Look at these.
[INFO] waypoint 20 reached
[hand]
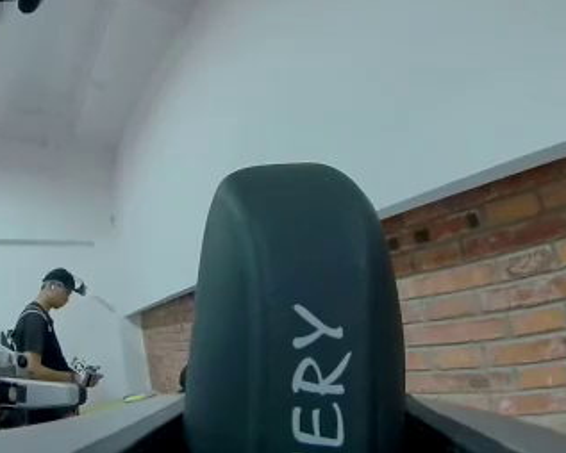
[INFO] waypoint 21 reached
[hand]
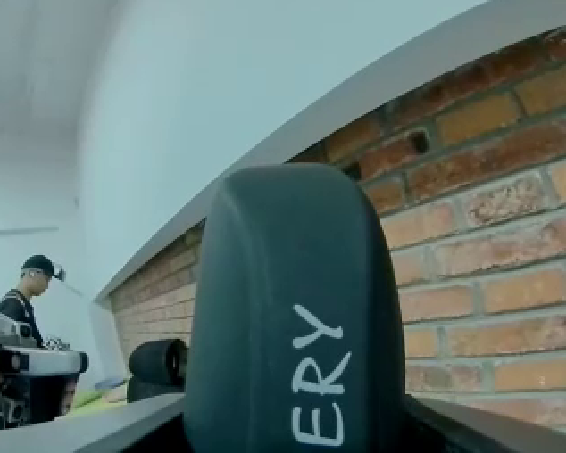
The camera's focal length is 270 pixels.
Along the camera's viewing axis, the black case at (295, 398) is 0.060 m out.
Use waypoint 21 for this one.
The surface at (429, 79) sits 0.305 m from the camera.
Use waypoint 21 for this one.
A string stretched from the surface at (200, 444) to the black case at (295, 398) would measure 0.034 m.
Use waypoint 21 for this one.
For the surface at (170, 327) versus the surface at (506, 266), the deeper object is the surface at (170, 327).
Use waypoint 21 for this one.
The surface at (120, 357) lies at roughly 2.016 m from the camera.
